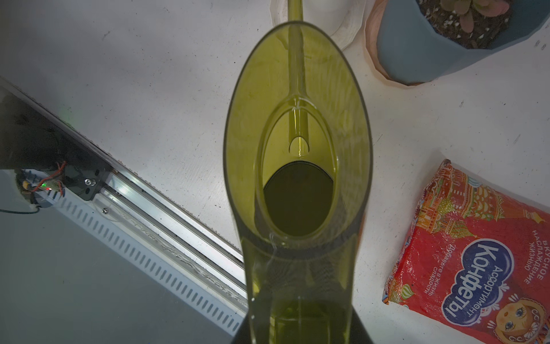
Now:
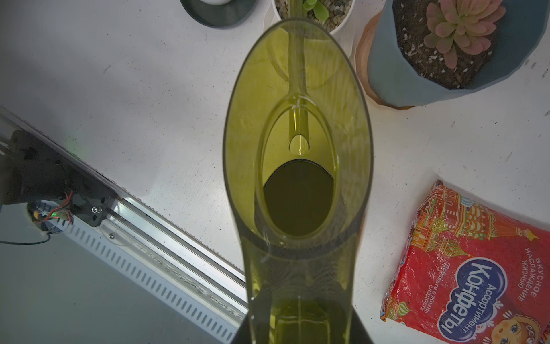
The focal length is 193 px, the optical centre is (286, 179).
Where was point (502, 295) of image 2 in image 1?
[508, 278]
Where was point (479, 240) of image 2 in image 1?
[486, 221]
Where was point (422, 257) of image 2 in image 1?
[428, 238]
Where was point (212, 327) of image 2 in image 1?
[208, 309]
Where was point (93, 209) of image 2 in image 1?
[86, 181]
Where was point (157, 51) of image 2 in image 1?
[160, 18]
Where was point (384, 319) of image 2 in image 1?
[387, 302]
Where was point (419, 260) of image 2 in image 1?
[424, 242]
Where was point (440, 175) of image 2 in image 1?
[447, 156]
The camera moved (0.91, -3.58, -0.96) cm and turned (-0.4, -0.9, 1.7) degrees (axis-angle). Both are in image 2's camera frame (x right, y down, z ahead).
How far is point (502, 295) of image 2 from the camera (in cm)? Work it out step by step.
In image 1: (508, 278)
Lens distortion: small, but non-square pixels can throw off triangulation
Estimated depth ~ 26.1 cm
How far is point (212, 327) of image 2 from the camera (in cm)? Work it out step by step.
In image 1: (208, 309)
Lens distortion: small, but non-square pixels can throw off triangulation
Estimated depth ~ 33.8 cm
